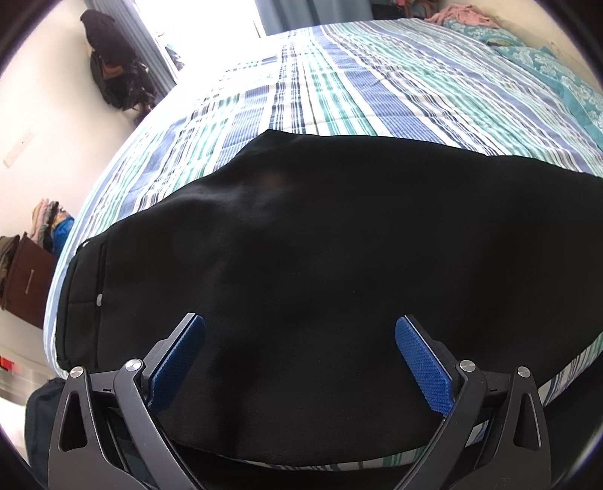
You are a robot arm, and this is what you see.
Prompt: Which object lies further away from the lens, the surface at <423, 163> or the striped bed at <339, 94>?
Response: The striped bed at <339, 94>

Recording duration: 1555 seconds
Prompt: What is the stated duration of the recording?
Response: The stated duration of the recording is 1555 seconds.

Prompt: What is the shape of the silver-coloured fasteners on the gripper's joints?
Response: The silver-coloured fasteners are round.

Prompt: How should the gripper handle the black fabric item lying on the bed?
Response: The gripper should pinch a loose edge or fold of the fabric gently and lift it slowly.

Prompt: How far away does the surface at <382, 58> sit from the point where this was shot? Give it in inches.
Response: 15.9 in

Prompt: Along the viewing direction, how far away is the surface at <162, 363>? Give it in inches.
Response: 2.7 in

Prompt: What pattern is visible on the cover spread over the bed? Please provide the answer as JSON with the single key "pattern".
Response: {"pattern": "stripes"}

